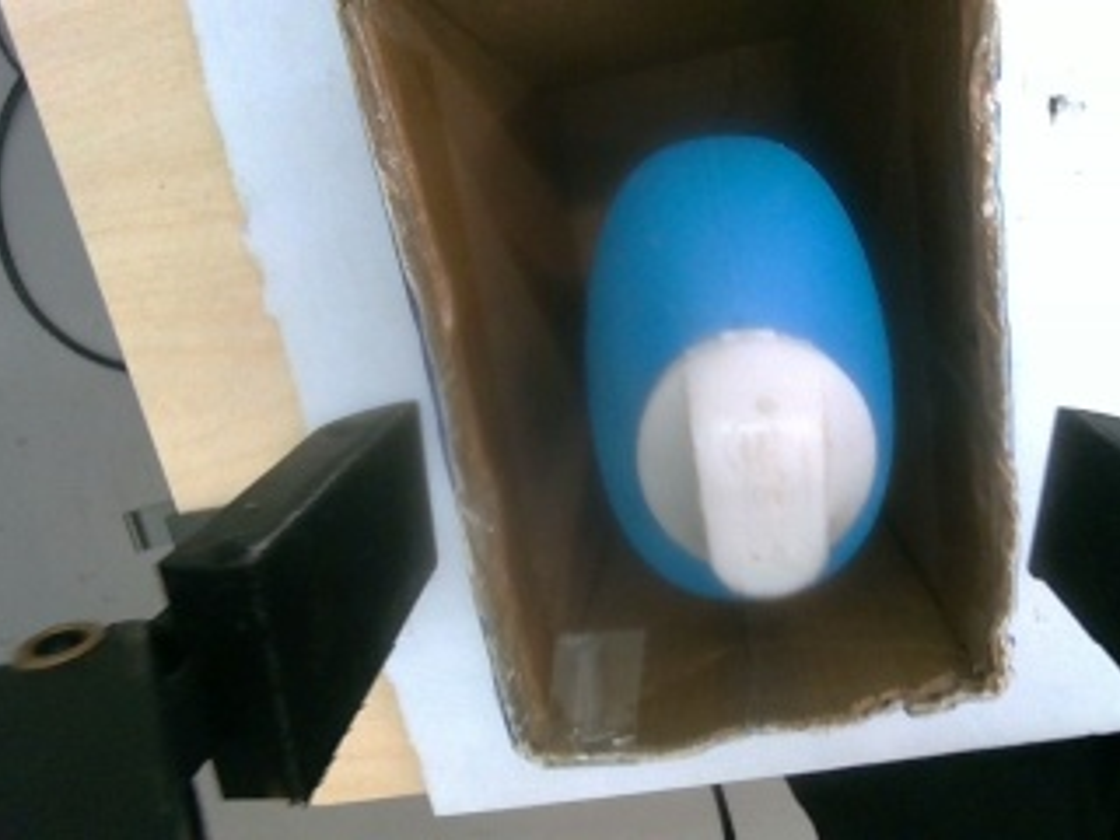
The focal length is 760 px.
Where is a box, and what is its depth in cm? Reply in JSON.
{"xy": [519, 148], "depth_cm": 21.1}
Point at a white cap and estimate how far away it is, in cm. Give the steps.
Location: (757, 446)
Edges: (665, 374), (845, 529)
Span in the image = sqrt((845 - 665)^2 + (529 - 374)^2) = 238 px
Physical span: about 2.8 cm
Depth = focal length * physical span / span in the image = 760 * 2.8 / 238 = 8.9 cm
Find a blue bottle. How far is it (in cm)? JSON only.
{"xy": [736, 351], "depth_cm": 9.4}
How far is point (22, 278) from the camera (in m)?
0.97
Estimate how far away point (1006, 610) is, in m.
0.14
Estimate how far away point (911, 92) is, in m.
0.14
